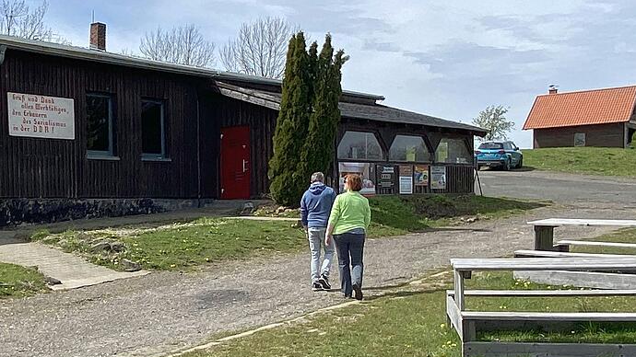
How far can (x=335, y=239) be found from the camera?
10671 mm

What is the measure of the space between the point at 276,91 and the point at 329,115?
282 inches

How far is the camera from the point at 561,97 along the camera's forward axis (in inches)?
2433

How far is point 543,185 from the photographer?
1331 inches

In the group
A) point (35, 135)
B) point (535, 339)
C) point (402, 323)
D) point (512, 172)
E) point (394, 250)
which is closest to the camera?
point (535, 339)

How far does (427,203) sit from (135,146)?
8766 mm

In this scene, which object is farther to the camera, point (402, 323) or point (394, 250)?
point (394, 250)

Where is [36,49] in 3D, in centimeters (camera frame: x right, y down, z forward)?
(-681, -313, 1861)

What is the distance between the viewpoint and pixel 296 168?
1972 centimetres

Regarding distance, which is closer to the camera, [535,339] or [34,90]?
[535,339]

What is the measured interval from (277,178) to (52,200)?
18.7ft

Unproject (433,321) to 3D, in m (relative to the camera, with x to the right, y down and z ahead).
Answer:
(1.25, 1.55, 8.38)

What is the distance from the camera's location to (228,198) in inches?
922

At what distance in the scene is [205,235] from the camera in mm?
16185

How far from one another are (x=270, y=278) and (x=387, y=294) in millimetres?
2466

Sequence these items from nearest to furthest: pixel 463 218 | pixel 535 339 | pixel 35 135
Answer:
pixel 535 339 → pixel 35 135 → pixel 463 218

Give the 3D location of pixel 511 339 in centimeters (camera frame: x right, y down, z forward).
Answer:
(173, 144, 692)

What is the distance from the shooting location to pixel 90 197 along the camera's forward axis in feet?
66.1

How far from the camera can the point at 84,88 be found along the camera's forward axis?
66.1 feet

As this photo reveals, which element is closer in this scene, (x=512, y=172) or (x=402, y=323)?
(x=402, y=323)

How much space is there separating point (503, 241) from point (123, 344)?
34.9 ft

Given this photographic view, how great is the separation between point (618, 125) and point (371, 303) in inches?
2017

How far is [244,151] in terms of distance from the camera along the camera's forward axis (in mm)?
22809
